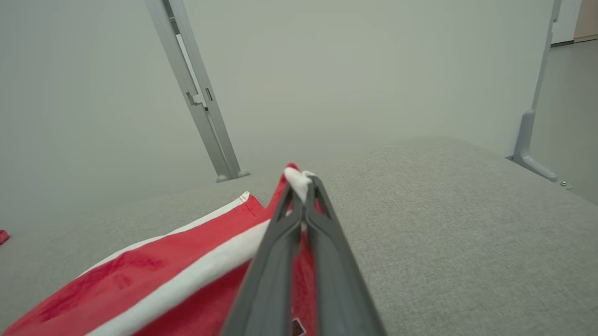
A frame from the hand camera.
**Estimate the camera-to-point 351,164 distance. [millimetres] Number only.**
420

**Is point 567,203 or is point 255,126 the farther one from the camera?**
point 255,126

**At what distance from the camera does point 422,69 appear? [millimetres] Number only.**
680

